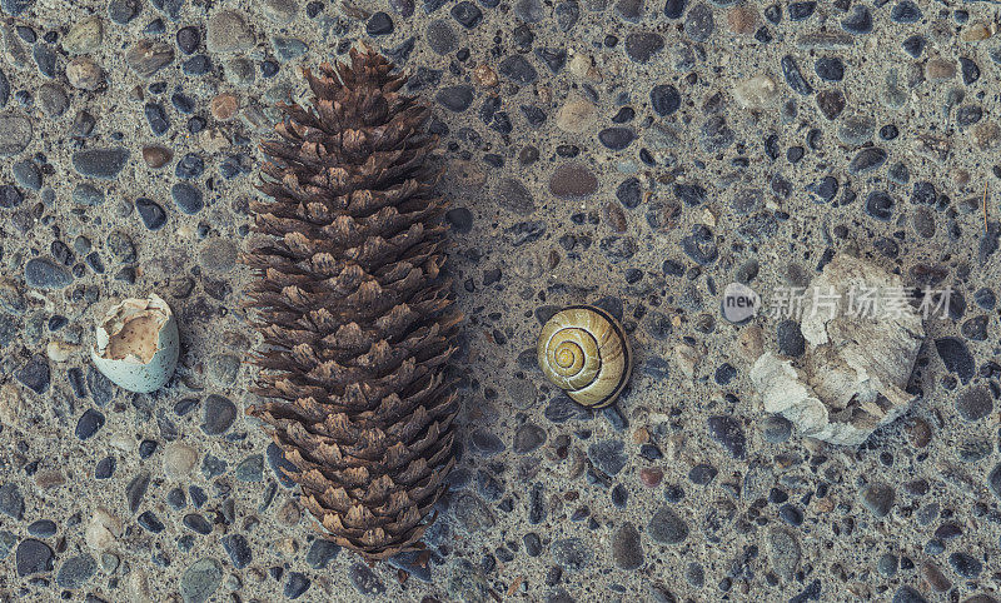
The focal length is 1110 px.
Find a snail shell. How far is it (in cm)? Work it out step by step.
Pixel: (586, 354)
Edges: (559, 312), (614, 400)
Apparent size = √((614 − 559)² + (400 − 312)²) = 104 px
Physical size ≈ 2.4 cm
Distance = focal length × physical size / apparent size = 1110 × 2.4 / 104 = 25.6 cm
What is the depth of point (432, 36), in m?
0.266
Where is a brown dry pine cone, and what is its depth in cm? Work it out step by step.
Pixel: (357, 307)
Edges: (353, 51), (368, 558)
Apparent size = √((368 − 353)² + (558 − 51)²) = 507 px
Physical size ≈ 10.5 cm
Distance = focal length × physical size / apparent size = 1110 × 10.5 / 507 = 23.0 cm
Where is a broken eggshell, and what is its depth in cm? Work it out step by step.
Pixel: (137, 344)
Edges: (128, 389), (150, 294)
Apparent size = √((150 − 128)² + (389 − 294)²) = 98 px
Physical size ≈ 2.3 cm
Distance = focal length × physical size / apparent size = 1110 × 2.3 / 98 = 26.1 cm
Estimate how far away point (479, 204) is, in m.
0.266
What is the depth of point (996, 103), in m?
0.256
